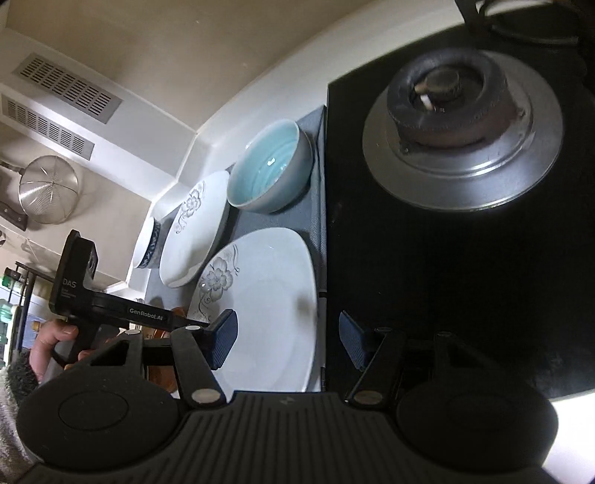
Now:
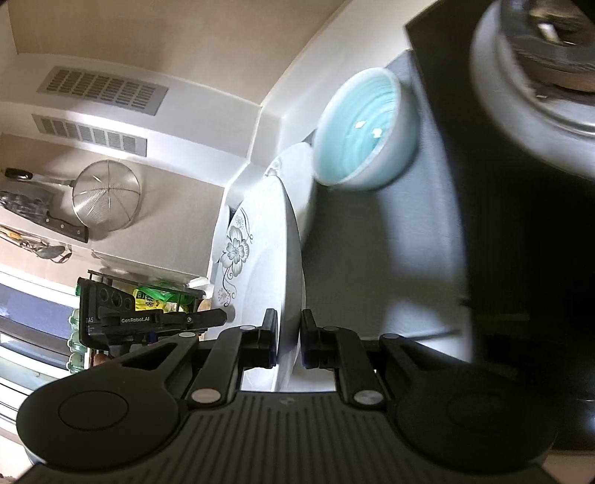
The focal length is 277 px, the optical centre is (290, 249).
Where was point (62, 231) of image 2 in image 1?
[4, 215]
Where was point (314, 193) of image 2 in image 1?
[226, 214]
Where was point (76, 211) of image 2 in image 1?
[21, 199]
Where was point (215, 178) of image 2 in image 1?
[144, 191]
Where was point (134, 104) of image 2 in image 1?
[91, 109]
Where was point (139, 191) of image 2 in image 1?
[77, 191]
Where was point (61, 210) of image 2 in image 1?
[6, 194]
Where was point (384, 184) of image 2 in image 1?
[279, 211]
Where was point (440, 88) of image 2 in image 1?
[338, 140]
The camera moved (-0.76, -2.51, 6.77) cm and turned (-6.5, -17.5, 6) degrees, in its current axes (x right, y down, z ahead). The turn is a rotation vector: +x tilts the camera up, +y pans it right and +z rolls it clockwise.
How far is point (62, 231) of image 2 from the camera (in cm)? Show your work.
Same point in image 1: (4, 215)
Lens distortion: too large to triangulate
Estimated depth ≈ 43.3 cm
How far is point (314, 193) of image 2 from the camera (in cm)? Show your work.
Same point in image 1: (226, 214)
Lens distortion: small
With the camera's turn undone = (226, 214) rotated by (6.5, 17.5, -6) degrees = (306, 185)
Parallax in x = 306 − 314 = -8 px, too small to triangulate
Estimated depth ≈ 31.7 cm
